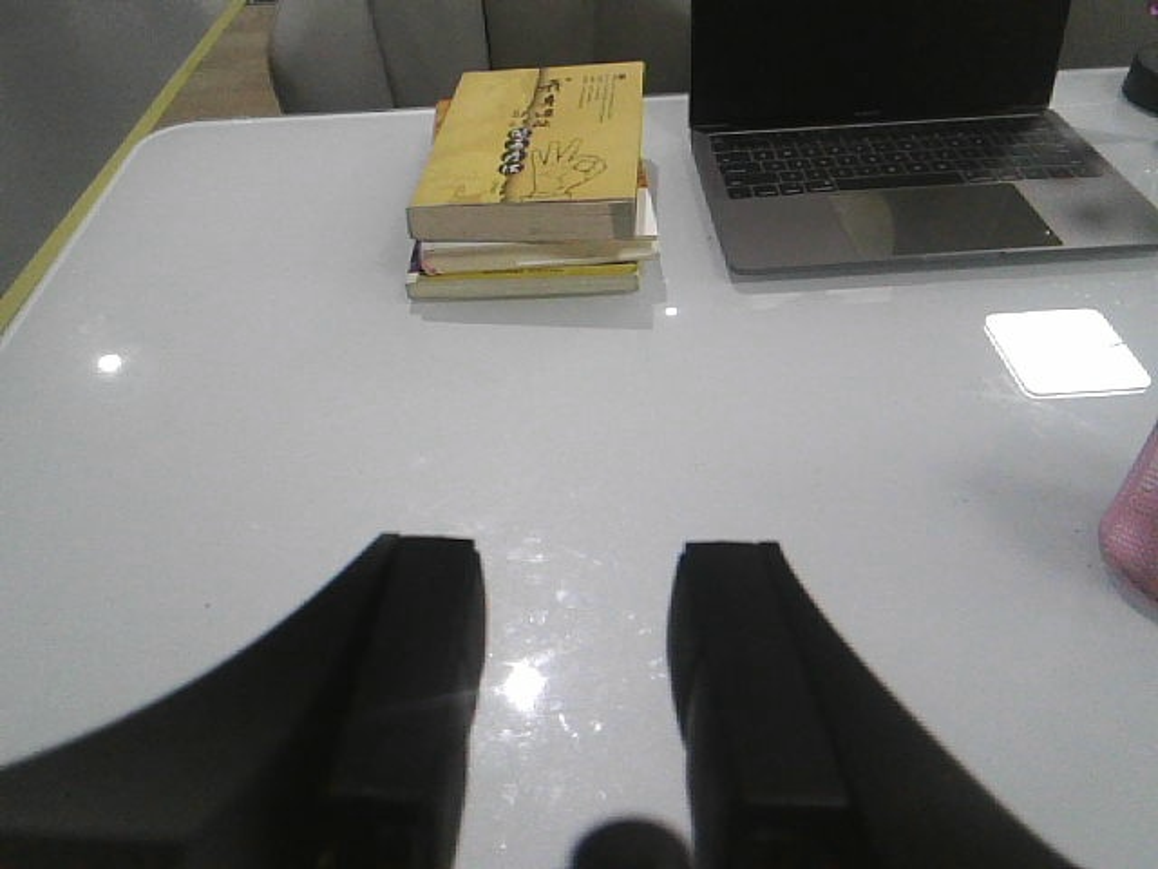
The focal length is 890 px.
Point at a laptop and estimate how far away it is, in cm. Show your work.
Pixel: (882, 134)
Endpoints: (692, 137), (1081, 137)
Size in pixels = 1081 - 692 = 389 px
True size ≈ 30.3 cm
Depth = focal length × true size / size in pixels = 890 × 30.3 / 389 = 69.3 cm
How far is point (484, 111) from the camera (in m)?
0.660
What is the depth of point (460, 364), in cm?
54.0
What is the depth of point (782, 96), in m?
0.731
